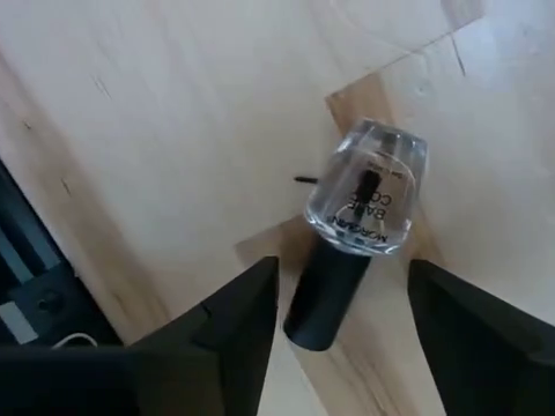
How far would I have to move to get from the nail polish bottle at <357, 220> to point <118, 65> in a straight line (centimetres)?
7.4
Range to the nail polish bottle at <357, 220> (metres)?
0.085
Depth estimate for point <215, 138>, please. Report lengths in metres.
0.101
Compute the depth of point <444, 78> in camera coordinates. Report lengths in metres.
0.086
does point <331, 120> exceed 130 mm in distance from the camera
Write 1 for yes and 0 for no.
0
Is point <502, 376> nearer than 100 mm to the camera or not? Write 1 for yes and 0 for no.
1
